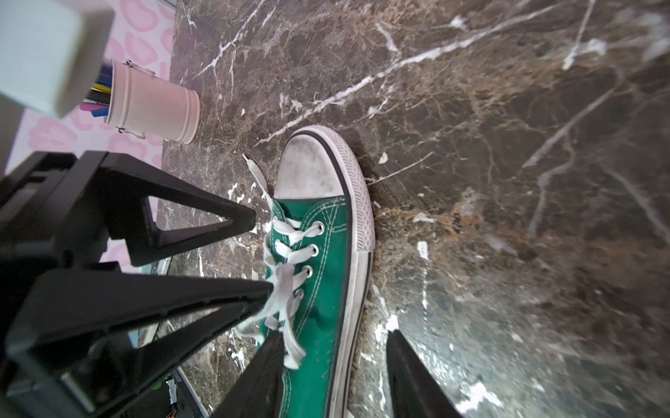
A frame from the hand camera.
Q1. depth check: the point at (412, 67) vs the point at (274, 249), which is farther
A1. The point at (274, 249)

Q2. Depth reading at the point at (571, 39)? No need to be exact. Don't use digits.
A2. Eleven centimetres

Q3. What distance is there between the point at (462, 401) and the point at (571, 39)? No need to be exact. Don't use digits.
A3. Nineteen centimetres

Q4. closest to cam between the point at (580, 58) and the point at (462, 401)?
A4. The point at (580, 58)

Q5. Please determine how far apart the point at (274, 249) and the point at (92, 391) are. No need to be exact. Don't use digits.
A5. Twelve centimetres

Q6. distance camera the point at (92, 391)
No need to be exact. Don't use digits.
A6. Eight centimetres

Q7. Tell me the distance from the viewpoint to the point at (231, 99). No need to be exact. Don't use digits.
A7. Thirty-four centimetres

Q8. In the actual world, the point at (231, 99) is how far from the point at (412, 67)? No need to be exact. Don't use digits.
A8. Twenty-eight centimetres

